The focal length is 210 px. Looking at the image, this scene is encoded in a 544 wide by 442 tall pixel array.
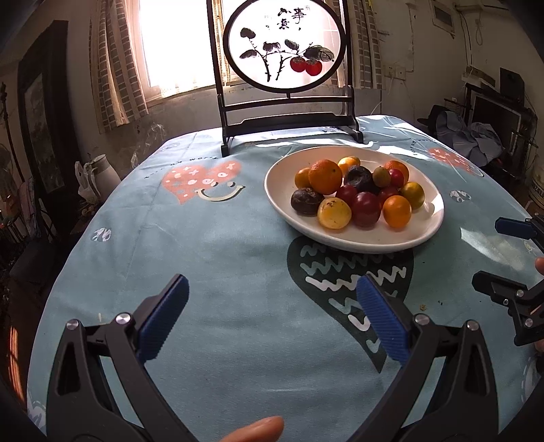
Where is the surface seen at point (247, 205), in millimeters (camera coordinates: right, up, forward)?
(-36, 14, 296)

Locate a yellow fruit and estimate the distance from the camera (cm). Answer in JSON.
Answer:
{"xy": [334, 213], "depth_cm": 21.4}

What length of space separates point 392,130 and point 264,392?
2.231ft

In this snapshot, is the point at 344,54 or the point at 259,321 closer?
the point at 259,321

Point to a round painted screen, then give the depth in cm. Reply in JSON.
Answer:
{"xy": [285, 44], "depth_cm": 38.3}

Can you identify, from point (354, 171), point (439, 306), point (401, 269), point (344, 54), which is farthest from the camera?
point (344, 54)

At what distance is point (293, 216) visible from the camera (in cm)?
24.9

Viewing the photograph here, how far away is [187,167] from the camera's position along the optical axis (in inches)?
15.93

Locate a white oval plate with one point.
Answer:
[418, 235]

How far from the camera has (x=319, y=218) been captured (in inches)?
9.01

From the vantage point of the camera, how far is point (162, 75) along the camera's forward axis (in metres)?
0.85

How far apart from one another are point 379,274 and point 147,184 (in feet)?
1.35

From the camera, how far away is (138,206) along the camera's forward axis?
30.4 cm

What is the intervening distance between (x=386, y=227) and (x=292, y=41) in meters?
0.47

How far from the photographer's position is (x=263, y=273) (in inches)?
8.05

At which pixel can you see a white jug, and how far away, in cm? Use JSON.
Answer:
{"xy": [104, 170], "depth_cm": 70.2}

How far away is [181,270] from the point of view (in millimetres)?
210

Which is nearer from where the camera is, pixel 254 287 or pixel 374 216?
pixel 254 287

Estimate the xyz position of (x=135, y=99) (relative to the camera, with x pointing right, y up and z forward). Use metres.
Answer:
(-0.729, 0.622, 0.809)

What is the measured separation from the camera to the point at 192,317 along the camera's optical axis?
0.549ft

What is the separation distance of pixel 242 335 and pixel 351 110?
0.56 meters
